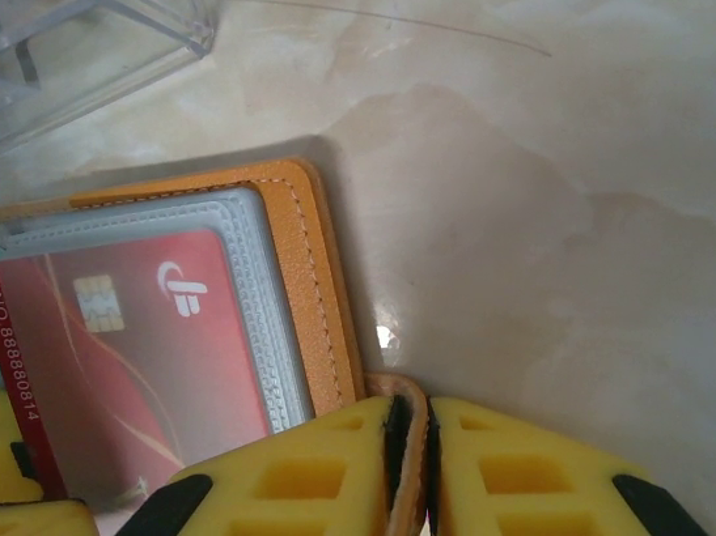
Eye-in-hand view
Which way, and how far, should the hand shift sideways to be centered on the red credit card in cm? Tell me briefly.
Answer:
About 5.7 centimeters to the left.
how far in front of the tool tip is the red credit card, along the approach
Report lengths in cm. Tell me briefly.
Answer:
Roughly 1.2 centimeters ahead of the tips.
